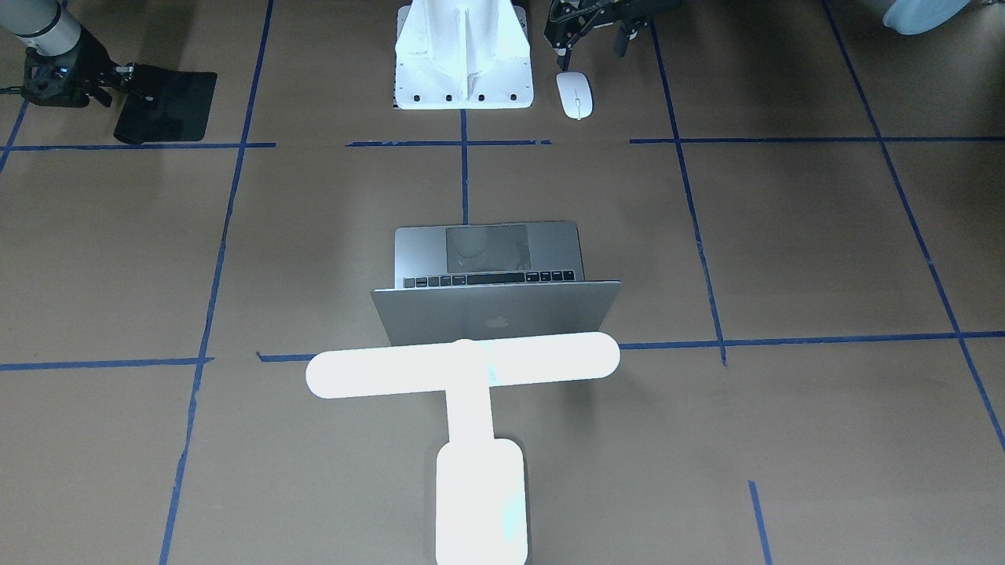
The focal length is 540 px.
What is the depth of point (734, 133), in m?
1.032
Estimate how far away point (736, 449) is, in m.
0.791
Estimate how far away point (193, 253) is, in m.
0.882
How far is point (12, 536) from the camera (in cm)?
70.8
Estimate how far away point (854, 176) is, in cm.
100.9
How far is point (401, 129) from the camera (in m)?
1.005
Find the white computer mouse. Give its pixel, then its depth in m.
(575, 89), 1.027 m
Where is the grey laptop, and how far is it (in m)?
(463, 280), 0.873 m
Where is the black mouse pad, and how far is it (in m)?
(162, 104), 1.002 m
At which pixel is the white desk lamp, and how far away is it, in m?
(481, 504), 0.427 m
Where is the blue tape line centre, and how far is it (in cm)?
(465, 176), 96.5 cm
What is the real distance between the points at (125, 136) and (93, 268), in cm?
25.7
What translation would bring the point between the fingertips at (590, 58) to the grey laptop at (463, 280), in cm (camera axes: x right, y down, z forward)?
-18.8, 31.4, 10.3
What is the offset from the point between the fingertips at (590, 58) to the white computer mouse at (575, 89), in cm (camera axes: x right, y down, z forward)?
1.1, -4.9, 25.8
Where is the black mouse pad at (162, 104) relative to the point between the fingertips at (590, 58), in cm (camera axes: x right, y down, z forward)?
-75.5, -1.2, 23.2
